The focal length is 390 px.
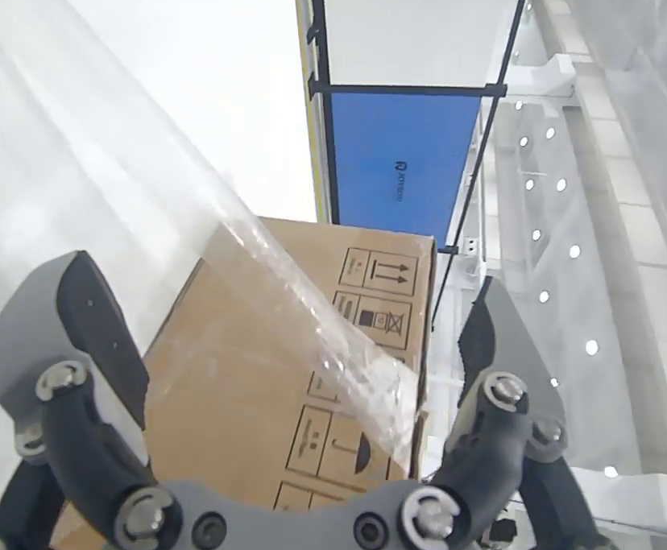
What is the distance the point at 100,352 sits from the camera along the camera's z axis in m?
0.086

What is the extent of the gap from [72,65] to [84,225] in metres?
0.068

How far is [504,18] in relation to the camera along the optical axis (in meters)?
1.955

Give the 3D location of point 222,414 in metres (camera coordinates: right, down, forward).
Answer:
(-0.059, 0.074, 0.201)

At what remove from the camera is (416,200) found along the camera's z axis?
303.3cm

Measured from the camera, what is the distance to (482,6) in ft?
6.340

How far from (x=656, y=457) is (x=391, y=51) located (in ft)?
17.897

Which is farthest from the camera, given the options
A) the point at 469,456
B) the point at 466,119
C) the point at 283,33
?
the point at 466,119

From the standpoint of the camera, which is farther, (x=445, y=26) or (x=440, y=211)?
(x=440, y=211)

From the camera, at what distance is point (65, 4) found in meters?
0.134

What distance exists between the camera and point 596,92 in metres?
6.029

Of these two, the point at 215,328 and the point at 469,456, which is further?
the point at 215,328

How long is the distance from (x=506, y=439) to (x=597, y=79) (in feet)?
25.840

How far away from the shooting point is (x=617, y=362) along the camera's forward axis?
17.138 ft

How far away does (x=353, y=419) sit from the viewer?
200mm

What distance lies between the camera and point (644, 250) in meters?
5.163

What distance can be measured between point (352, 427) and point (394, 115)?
8.521 ft

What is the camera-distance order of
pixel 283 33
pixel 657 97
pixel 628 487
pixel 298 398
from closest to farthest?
pixel 298 398, pixel 283 33, pixel 628 487, pixel 657 97

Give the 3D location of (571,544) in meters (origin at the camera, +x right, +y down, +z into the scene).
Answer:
(0.041, 0.047, 0.068)

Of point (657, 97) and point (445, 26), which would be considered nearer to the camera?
point (445, 26)

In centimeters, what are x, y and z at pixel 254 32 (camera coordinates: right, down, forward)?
(-6.5, -20.1, 30.3)

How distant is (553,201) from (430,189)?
456.2cm
